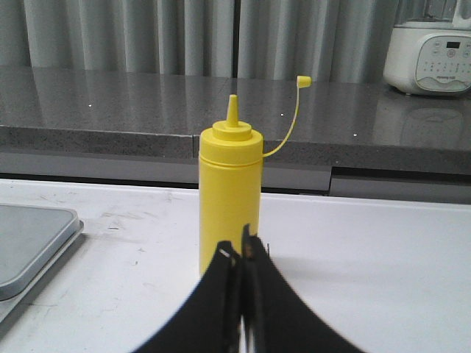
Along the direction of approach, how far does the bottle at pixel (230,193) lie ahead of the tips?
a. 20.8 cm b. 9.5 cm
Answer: a
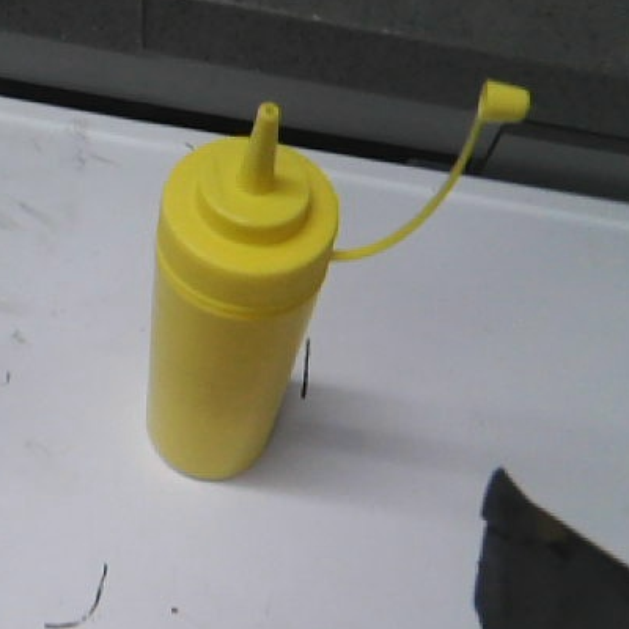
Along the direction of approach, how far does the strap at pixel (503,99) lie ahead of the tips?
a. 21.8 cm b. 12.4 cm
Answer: b
